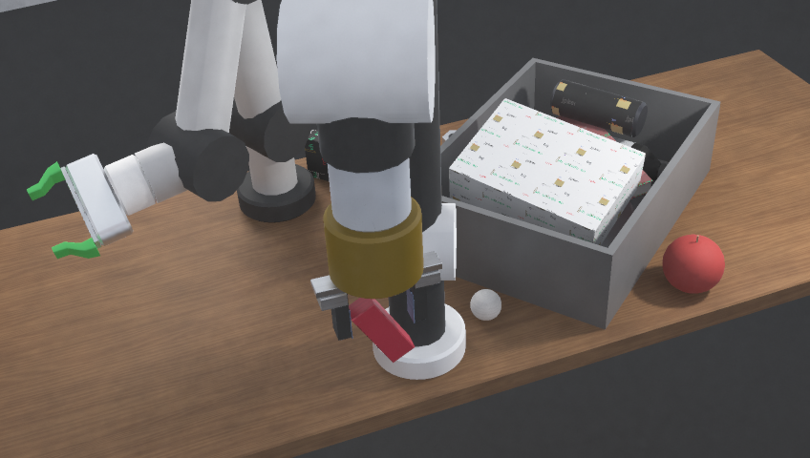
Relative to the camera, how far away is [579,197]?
127.3 cm

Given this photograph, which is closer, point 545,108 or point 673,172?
point 673,172

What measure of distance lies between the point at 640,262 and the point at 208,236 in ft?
1.998

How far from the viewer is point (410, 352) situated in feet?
3.905

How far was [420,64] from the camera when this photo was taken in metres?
0.624

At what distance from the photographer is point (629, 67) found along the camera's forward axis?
3.450 m

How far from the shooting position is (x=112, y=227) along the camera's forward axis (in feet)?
3.910

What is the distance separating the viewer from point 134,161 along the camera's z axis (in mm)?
1219

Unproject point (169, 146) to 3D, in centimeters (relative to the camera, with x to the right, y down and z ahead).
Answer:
(-28.9, -10.1, 123.1)

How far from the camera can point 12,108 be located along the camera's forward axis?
3.434m

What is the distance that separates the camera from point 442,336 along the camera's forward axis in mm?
1210

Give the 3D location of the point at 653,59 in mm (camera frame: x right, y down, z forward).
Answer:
(865, -590, 3485)

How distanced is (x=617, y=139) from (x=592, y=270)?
1.091 ft

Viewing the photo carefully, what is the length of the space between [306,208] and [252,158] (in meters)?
0.110

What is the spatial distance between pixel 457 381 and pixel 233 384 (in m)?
0.270

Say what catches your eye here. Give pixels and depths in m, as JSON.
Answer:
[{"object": "box", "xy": [546, 173], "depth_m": 1.301}, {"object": "block", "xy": [380, 328], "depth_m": 0.795}]

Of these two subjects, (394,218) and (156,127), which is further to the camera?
(156,127)

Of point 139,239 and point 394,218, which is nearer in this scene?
point 394,218
